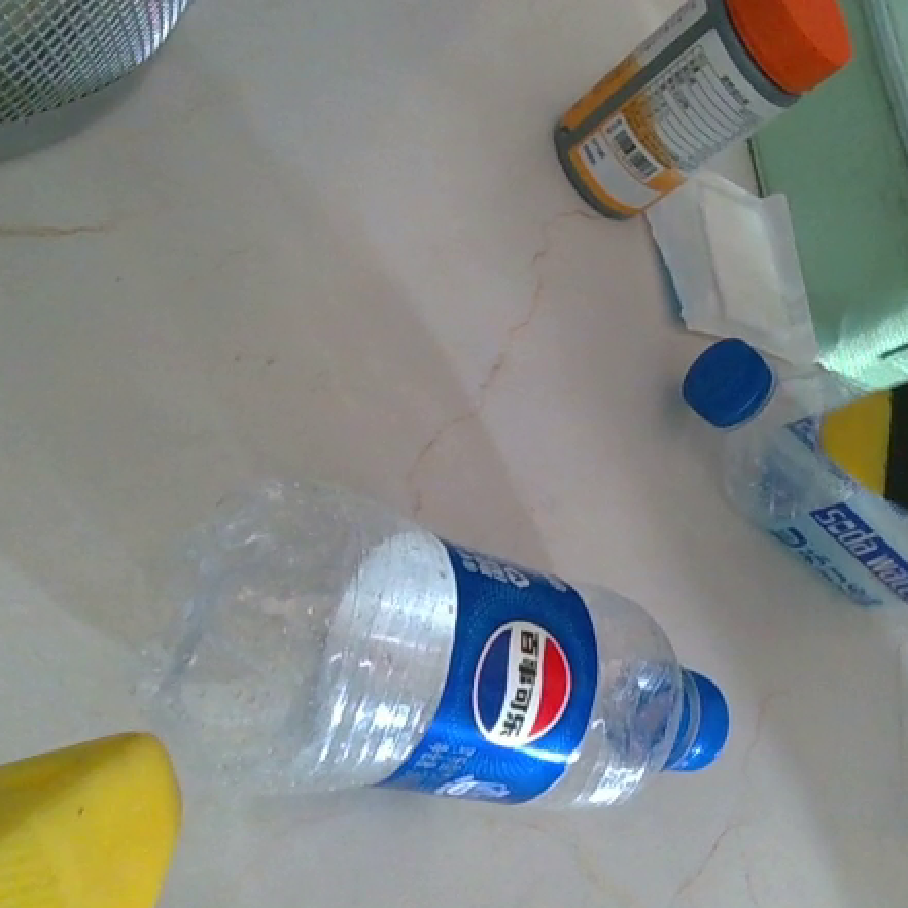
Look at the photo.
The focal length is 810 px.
Query: If the gripper was sweeping leftward in the camera view to line up with the blue-capped bottle at (346, 649) and stopped now, which describes its error, stopped short or overshot?
Result: stopped short
Query: Which way would a fan aimed from the blue cap at (731, 379) at the blue-capped bottle at (346, 649) push the air, left or right as seen by the camera?
Result: left
Query: Turning the image 90 degrees clockwise, in which half would the blue cap at (731, 379) land, top or bottom?
Result: bottom
Query: If depth keying removed only the more distant of the blue cap at (731, 379) and the blue-capped bottle at (346, 649), would the blue-capped bottle at (346, 649) disappear from the picture?
Result: no
Query: If a printer prints this photo starting from its bottom edge, which of the blue-capped bottle at (346, 649) or the blue cap at (731, 379) gets printed first?
Result: the blue-capped bottle
Query: When painting this scene from back to front, would the blue cap at (731, 379) be painted after the blue-capped bottle at (346, 649)?
Result: no
